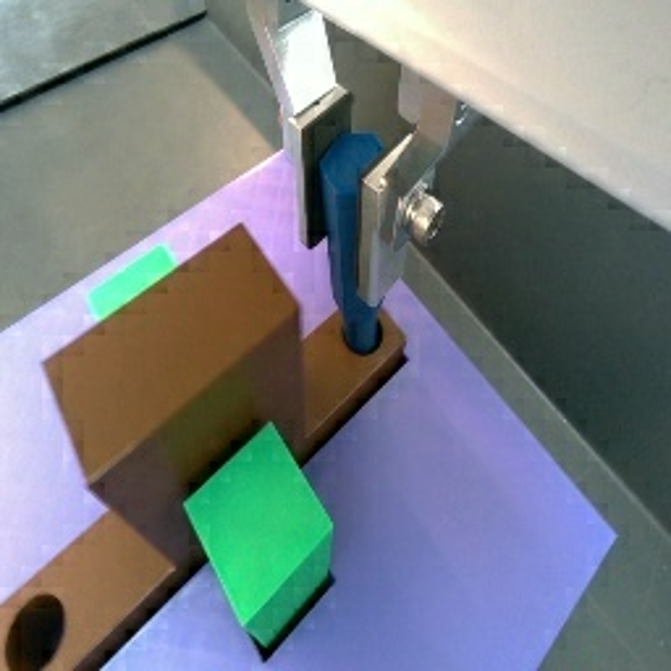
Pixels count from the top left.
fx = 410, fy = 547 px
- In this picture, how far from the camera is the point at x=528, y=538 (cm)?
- Around 16.4 centimetres.
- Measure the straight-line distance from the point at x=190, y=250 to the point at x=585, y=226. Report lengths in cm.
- They're about 21.0 centimetres apart.
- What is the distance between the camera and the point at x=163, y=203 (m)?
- That's 0.306 metres.
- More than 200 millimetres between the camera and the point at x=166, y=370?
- No
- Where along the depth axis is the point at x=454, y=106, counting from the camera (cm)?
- Approximately 9.7 centimetres.
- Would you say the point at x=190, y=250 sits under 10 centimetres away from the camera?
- No
